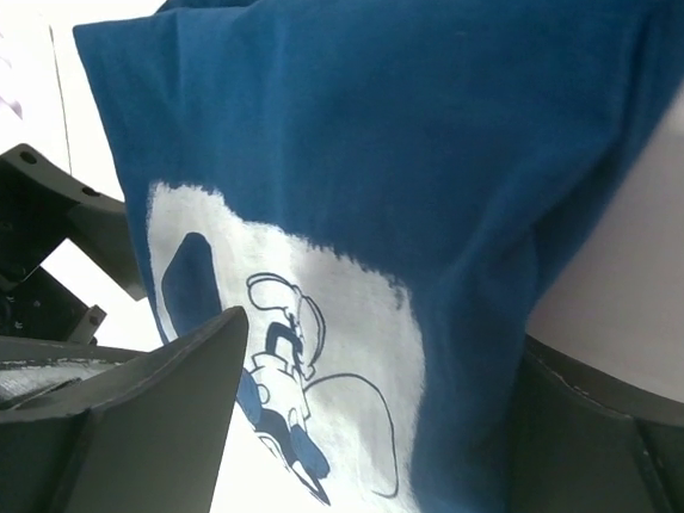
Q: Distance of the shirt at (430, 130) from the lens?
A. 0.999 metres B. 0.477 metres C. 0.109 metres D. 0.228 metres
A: C.
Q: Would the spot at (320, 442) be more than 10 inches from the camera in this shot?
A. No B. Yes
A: A.
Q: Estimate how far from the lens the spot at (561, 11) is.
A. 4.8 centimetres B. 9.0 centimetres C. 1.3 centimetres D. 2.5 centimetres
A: B.
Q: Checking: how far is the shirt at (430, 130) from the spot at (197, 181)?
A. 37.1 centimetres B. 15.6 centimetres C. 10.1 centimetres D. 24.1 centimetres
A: C.
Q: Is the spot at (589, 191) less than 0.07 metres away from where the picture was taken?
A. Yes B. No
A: B.
